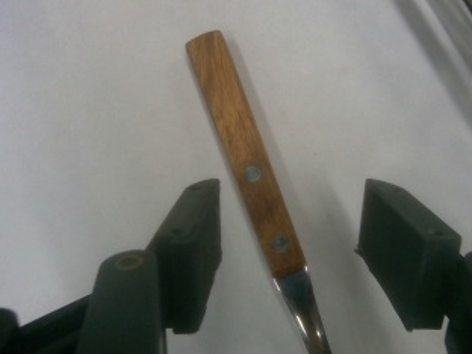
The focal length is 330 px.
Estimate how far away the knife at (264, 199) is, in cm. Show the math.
Real size ≈ 1.3 cm
Edge pixels: (246, 206), (280, 194)
Apparent size = √((280 - 246)² + (206 - 194)²) = 36 px
Depth = focal length × real size / apparent size = 330 × 1.3 / 36 = 11.9 cm
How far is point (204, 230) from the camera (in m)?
0.081
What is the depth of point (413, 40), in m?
0.133
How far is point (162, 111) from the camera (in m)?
0.138
